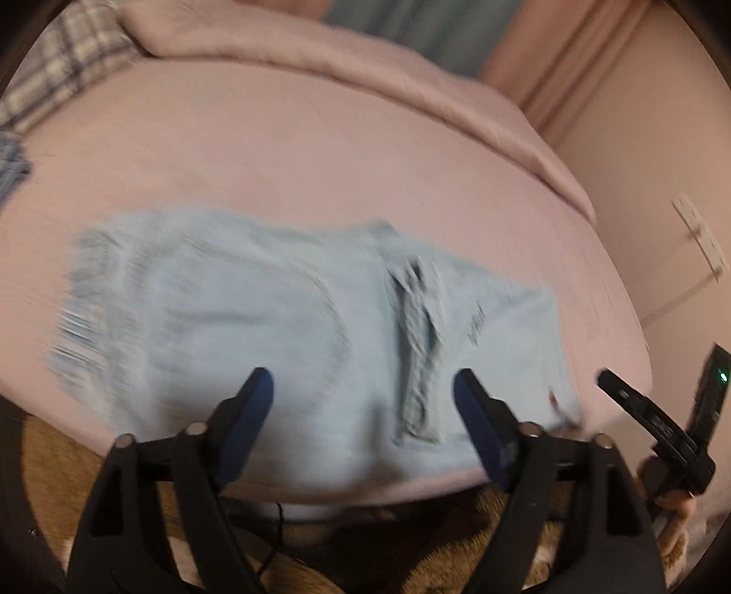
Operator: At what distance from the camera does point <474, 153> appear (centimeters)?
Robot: 53.0 centimeters
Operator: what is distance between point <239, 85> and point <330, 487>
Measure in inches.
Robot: 22.4 inches
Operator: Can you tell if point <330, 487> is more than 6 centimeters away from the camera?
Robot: Yes
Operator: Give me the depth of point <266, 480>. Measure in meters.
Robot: 0.122 meters
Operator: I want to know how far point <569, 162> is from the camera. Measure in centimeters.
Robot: 109.6 centimeters
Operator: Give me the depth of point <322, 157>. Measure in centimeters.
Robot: 29.6 centimeters
